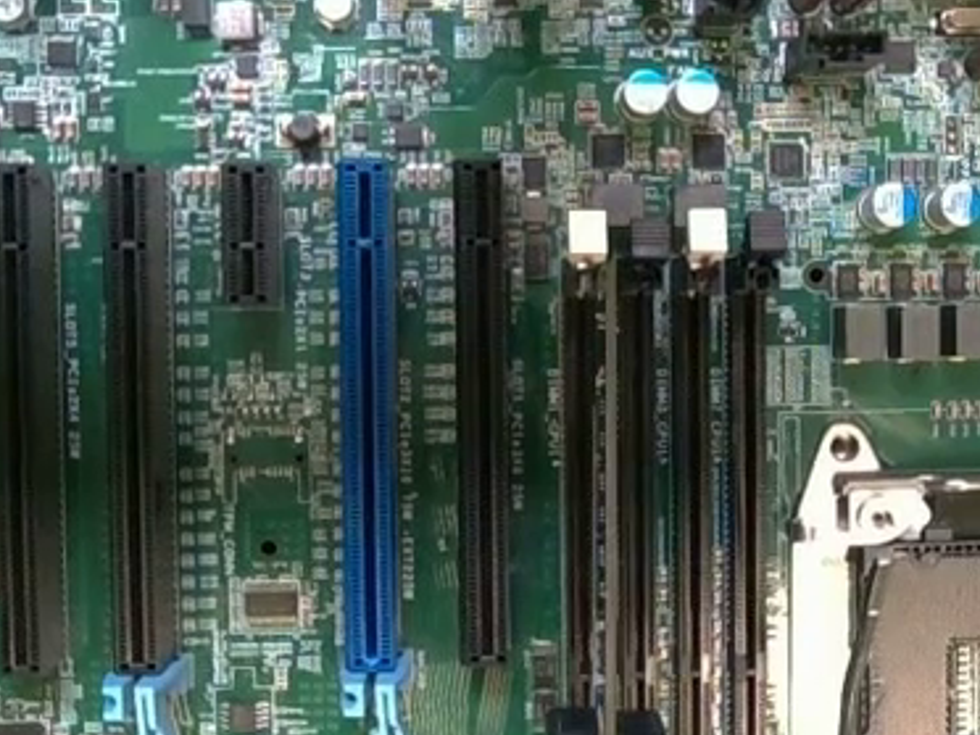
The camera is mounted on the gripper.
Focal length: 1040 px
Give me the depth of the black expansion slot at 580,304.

~19.0 cm

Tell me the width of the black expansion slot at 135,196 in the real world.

~1.1 cm

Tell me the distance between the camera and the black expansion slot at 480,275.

~18.6 cm

